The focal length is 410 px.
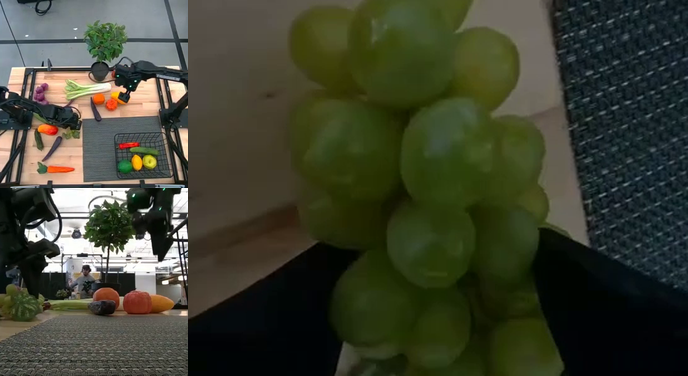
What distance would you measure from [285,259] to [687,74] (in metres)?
0.147

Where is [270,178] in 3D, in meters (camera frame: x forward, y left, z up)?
(0.107, 0.045, 0.002)

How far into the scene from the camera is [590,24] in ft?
0.416

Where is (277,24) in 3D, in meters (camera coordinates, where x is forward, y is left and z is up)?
(0.097, 0.040, 0.040)

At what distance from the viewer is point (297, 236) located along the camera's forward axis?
114mm

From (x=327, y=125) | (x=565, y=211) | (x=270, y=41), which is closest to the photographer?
(x=327, y=125)

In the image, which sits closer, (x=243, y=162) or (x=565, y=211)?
(x=243, y=162)

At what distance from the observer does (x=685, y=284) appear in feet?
0.586

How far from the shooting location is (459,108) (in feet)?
0.236

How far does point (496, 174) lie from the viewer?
8.1 centimetres

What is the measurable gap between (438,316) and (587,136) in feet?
0.281

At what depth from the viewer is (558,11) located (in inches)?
4.80

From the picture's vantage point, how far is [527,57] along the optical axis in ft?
0.402

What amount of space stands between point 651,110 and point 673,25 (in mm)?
28

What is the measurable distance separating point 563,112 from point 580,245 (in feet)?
0.174

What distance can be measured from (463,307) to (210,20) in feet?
0.289

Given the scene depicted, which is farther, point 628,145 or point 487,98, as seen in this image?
point 628,145

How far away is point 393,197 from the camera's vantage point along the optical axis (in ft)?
0.271

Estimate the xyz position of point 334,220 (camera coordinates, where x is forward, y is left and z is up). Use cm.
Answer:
(8.3, 2.2, -0.7)

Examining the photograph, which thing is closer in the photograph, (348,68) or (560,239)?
(348,68)

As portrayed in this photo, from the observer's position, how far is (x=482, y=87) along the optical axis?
0.082 m

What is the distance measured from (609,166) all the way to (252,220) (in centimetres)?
11.8

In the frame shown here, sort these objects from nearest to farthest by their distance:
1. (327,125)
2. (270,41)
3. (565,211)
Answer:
(327,125)
(270,41)
(565,211)
